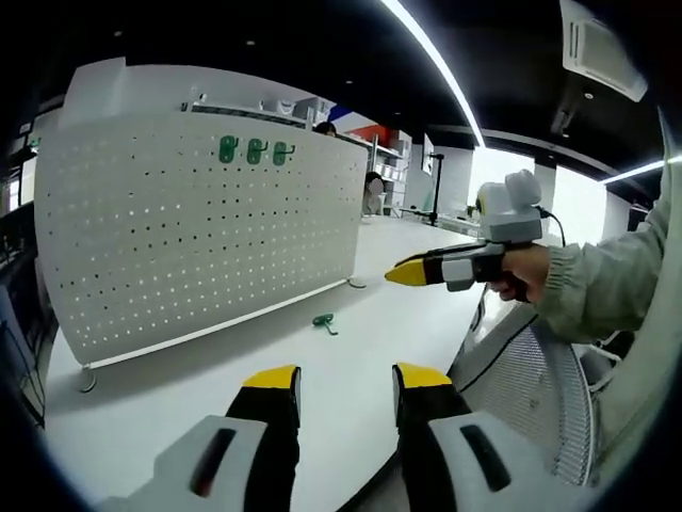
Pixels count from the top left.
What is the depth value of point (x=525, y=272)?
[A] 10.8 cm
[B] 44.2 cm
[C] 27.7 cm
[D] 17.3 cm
D
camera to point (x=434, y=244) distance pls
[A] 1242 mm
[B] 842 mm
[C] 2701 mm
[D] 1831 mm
A
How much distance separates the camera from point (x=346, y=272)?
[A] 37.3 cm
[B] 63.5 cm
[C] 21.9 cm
B
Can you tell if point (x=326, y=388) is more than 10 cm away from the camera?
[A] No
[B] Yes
B
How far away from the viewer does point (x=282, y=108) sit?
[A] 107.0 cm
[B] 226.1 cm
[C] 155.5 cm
B
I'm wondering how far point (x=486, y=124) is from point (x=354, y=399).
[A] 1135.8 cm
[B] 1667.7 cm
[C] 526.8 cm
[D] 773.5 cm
C
